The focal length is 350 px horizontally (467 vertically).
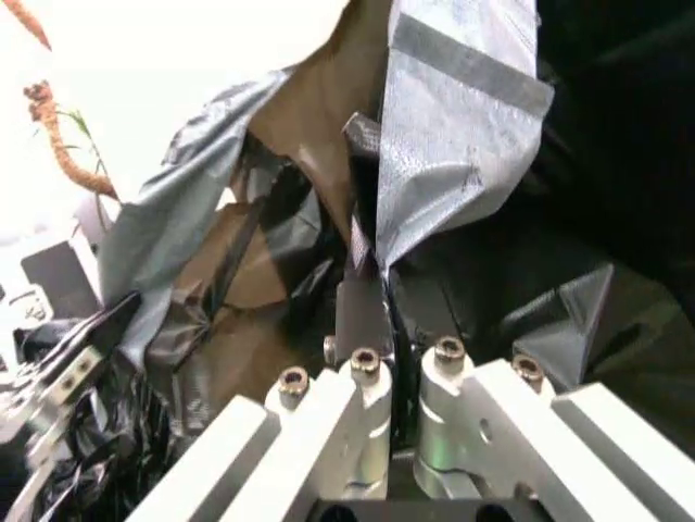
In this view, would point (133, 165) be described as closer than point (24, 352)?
Yes

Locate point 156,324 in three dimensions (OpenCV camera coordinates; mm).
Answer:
(-123, 30, 231)

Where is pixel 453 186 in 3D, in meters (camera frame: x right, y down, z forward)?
(0.036, -0.019, 0.118)

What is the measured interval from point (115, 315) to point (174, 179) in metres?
0.074

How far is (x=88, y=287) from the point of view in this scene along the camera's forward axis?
0.942 meters

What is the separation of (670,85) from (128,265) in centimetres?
31.8

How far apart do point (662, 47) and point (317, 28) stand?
10.82 inches

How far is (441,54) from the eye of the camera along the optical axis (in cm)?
12.0

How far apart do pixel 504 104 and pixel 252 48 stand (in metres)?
0.353

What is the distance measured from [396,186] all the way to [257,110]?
0.127 meters

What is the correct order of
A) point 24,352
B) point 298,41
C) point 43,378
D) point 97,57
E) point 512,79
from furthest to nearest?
1. point 24,352
2. point 97,57
3. point 298,41
4. point 43,378
5. point 512,79

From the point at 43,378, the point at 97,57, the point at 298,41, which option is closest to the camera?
the point at 43,378

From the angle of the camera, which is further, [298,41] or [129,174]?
[129,174]

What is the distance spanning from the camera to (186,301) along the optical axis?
0.802 ft

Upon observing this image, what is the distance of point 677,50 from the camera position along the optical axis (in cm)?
17.9

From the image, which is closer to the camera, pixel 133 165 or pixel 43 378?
pixel 43 378

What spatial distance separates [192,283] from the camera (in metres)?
0.244

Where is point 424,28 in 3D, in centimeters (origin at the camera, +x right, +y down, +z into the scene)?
(2.7, -5.9, 11.9)

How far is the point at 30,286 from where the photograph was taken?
0.867m

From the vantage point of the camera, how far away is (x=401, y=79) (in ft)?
0.404

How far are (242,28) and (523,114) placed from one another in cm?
36.9

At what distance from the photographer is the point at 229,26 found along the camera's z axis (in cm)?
40.8

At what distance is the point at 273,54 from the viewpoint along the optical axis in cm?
39.0
